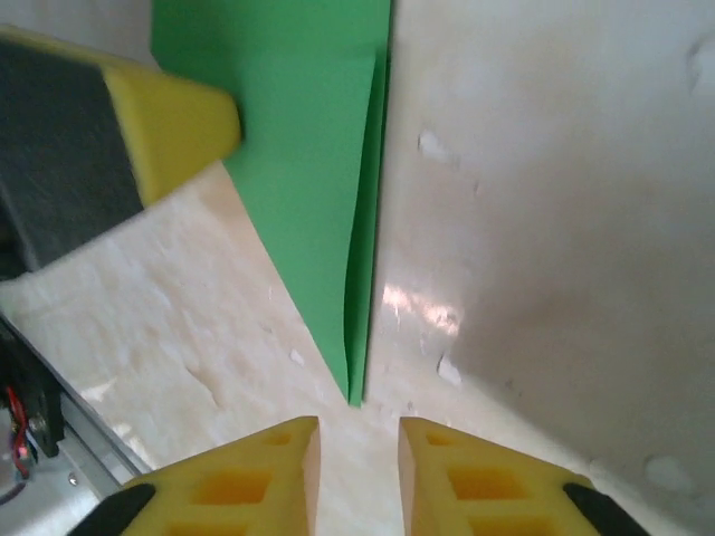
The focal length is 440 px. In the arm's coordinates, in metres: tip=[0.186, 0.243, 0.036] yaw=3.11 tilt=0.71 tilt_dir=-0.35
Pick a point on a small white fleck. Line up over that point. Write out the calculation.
Small white fleck: pixel (448, 371)
Going straight down, the gripper lands at: (429, 386)
Offset right in the picture ≈ 0.005 m
Offset up in the picture ≈ 0.005 m
Picture right, in the arm's axes = (cos(yaw), sin(yaw)) = (cos(3.11), sin(3.11)) = (-1.000, 0.032)
Picture up, in the arm's axes = (-sin(yaw), cos(yaw)) = (-0.032, -1.000)
Move = offset right × picture right + offset up × picture up = 0.005 × (-1.000, 0.032) + 0.005 × (-0.032, -1.000) = (-0.005, -0.005) m
Goal = tip + move = (0.186, 0.243) + (-0.005, -0.005) = (0.181, 0.238) m
Length of the move = √((-0.005)² + (-0.005)²) = 0.007 m
Lined up before moving (within 0.02 m)? 0.007 < 0.02, so yes
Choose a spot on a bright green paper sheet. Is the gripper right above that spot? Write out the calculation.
Bright green paper sheet: pixel (302, 64)
Going straight down, the gripper lands at: (429, 386)
Offset right in the picture ≈ -0.042 m
Offset up in the picture ≈ 0.083 m
Picture right, in the arm's axes = (cos(yaw), sin(yaw)) = (cos(3.11), sin(3.11)) = (-1.000, 0.032)
Picture up, in the arm's axes = (-sin(yaw), cos(yaw)) = (-0.032, -1.000)
Move = offset right × picture right + offset up × picture up = -0.042 × (-1.000, 0.032) + 0.083 × (-0.032, -1.000) = (0.039, -0.084) m
Goal = tip + move = (0.186, 0.243) + (0.039, -0.084) = (0.225, 0.159) m
Length of the move = √(0.039² + (-0.084)²) = 0.093 m
Lined up (within 0.02 m)? 0.093 ≥ 0.02, so no
